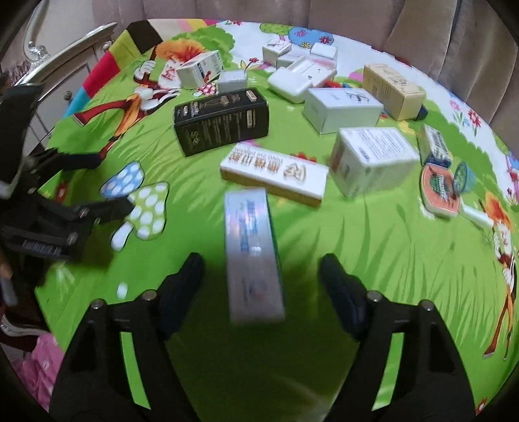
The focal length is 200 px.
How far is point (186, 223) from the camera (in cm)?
13.6
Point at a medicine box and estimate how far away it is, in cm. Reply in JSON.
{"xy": [330, 109], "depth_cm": 16.6}
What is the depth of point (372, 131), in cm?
13.6
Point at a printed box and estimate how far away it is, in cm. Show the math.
Position in the image: (292, 178)
Endpoints: (226, 157), (324, 187)
Size in pixels = sqrt((324 - 226)**2 + (187 - 157)**2) = 102 px
Actual size ~ 7.7 cm
Depth = focal length * actual size / size in pixels = 200 * 7.7 / 102 = 15.1 cm
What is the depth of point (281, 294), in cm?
8.1
